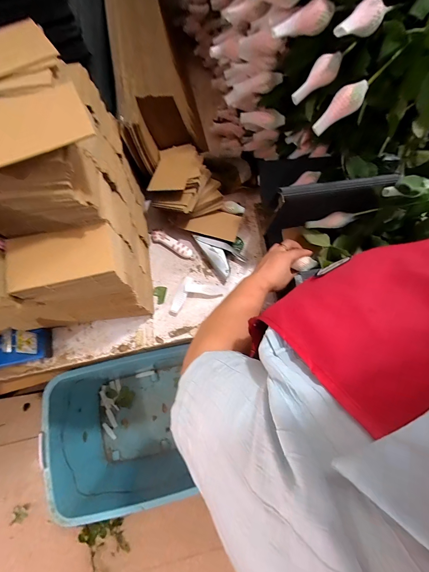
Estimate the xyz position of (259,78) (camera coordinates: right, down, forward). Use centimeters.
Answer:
(7.8, -35.8, 46.4)

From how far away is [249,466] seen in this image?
0.14m

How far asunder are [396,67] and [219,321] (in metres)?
0.46

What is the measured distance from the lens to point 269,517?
0.12 meters

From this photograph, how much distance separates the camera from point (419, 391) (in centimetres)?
13.5

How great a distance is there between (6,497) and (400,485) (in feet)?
5.75

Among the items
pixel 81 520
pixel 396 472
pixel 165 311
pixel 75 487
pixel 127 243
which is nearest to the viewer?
pixel 396 472

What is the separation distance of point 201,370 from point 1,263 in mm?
317

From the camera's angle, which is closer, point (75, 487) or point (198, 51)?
point (198, 51)

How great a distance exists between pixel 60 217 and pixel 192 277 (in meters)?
0.32

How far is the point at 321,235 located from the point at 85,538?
5.049ft

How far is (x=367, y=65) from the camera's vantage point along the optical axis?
1.320 feet

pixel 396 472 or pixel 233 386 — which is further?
pixel 233 386

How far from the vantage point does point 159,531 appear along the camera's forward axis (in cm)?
121.0

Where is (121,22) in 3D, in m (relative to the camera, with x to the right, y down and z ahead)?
(-0.178, -0.503, 0.513)

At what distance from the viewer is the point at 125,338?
587mm

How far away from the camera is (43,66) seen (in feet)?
1.04

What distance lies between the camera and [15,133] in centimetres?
29.0

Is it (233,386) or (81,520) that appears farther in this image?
(81,520)

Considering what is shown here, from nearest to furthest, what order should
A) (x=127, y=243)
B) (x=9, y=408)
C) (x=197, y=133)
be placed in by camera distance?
(x=127, y=243) → (x=197, y=133) → (x=9, y=408)

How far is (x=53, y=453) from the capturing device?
3.183 ft

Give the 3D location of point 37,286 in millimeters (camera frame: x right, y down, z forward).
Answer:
(-239, 1, 365)

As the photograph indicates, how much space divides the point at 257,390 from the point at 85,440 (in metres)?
1.26
